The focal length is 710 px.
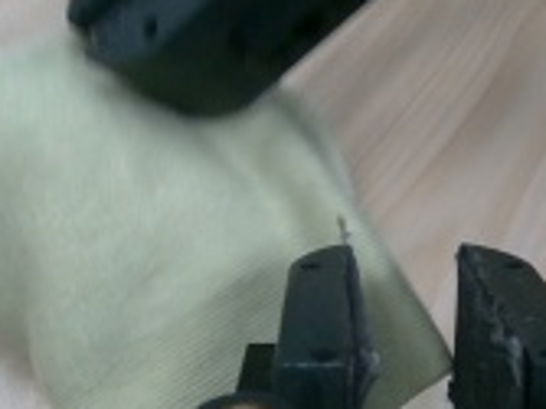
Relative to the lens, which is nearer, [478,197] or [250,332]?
[250,332]

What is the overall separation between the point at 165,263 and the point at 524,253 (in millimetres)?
88

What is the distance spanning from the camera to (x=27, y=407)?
0.397 feet

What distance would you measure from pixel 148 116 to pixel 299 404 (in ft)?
0.191

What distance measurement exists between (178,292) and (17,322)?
0.028m

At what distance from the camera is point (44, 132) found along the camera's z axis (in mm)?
106

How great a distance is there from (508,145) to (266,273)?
96mm

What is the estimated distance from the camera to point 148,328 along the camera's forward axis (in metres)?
0.100

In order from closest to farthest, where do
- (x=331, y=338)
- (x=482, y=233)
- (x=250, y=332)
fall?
1. (x=331, y=338)
2. (x=250, y=332)
3. (x=482, y=233)

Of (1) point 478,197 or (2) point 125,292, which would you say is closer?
(2) point 125,292

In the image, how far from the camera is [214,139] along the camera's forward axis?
0.378ft

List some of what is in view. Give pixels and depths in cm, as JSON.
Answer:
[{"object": "pale green folded cloth", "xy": [96, 220], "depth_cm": 10.6}]

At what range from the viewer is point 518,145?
0.170 meters

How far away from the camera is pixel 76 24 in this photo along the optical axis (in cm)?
10.9

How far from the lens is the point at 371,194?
0.154m

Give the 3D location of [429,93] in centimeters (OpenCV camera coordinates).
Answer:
(3.8, -2.7, 17.1)

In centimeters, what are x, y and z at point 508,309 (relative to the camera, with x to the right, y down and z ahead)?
(2.6, 1.2, 7.6)

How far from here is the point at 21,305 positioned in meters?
0.110
